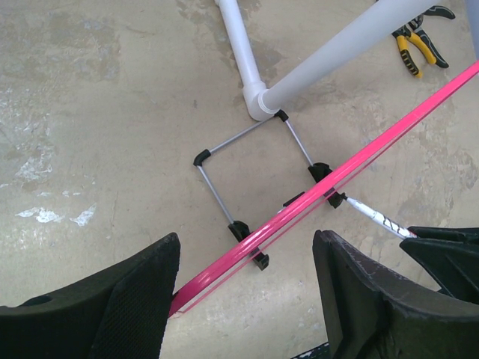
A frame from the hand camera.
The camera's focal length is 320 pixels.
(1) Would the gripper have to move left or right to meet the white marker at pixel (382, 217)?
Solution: I'd say right.
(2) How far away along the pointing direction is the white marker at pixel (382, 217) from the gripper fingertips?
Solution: Something like 9.3 cm.
